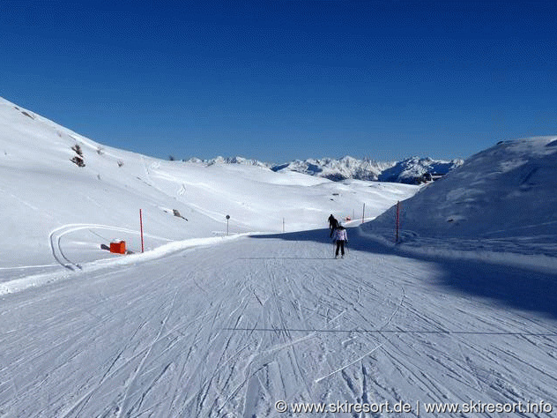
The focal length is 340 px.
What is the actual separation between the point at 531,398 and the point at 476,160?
25251mm

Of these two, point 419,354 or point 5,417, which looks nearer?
point 5,417

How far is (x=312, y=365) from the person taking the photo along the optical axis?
185 inches

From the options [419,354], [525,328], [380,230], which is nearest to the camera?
[419,354]

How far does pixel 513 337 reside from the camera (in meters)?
5.59

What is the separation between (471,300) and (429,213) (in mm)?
15473

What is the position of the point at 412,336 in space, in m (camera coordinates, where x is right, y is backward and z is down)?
(2.23, -5.68, 2.13)

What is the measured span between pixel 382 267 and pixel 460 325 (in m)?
6.31

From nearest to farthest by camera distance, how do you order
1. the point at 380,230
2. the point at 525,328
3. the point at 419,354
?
the point at 419,354
the point at 525,328
the point at 380,230

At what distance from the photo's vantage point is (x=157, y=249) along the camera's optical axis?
18.0m

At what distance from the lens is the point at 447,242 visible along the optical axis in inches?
624

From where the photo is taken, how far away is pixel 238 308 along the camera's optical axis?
743 centimetres

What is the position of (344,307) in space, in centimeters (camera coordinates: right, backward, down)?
(143, -738, 214)

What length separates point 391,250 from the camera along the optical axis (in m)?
18.0

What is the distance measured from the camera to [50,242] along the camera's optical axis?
593 inches

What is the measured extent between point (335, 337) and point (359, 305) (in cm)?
202

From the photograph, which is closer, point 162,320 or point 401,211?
point 162,320

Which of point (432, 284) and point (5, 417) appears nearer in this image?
point (5, 417)

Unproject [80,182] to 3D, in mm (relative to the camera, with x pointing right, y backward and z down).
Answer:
(-15589, -26873, -2104)

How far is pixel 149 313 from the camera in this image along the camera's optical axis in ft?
23.3

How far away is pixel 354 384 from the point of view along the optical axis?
420cm

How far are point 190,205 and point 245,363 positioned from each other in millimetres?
42598

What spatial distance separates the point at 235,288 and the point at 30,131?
142 feet
